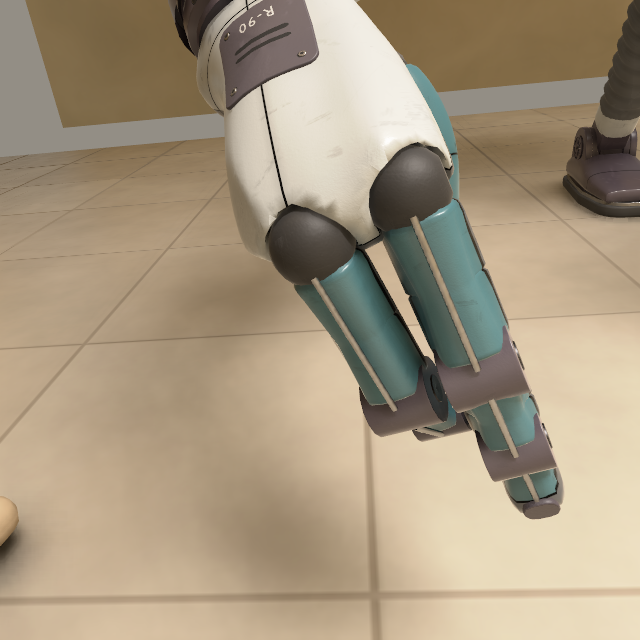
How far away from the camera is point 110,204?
1.150m

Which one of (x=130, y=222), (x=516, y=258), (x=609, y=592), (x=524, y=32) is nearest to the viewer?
(x=609, y=592)

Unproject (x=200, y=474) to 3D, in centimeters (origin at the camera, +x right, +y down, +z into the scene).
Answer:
(-8.5, 11.0, 38.2)

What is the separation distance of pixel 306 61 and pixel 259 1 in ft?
0.141

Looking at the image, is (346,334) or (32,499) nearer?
(346,334)

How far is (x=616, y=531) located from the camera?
0.308 m

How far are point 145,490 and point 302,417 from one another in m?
0.128

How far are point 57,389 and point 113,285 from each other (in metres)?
0.252

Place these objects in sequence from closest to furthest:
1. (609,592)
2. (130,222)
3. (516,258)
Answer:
(609,592) → (516,258) → (130,222)

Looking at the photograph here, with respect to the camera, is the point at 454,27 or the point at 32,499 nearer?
the point at 32,499

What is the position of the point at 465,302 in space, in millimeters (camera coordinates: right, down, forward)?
(39, -5, 143)

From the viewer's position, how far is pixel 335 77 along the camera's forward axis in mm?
152

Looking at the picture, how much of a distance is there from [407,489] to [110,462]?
8.68 inches

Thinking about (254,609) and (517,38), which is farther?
(517,38)

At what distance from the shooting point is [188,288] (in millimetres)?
691

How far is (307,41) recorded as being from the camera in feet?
0.541

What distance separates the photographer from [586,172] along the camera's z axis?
0.834 meters

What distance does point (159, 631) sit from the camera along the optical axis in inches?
11.01

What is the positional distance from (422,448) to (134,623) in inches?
8.28

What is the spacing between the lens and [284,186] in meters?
0.143

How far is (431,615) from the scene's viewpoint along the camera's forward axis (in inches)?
10.78

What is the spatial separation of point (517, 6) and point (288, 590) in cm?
280.8

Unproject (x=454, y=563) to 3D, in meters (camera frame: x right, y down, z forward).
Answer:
(0.075, 0.136, 0.299)
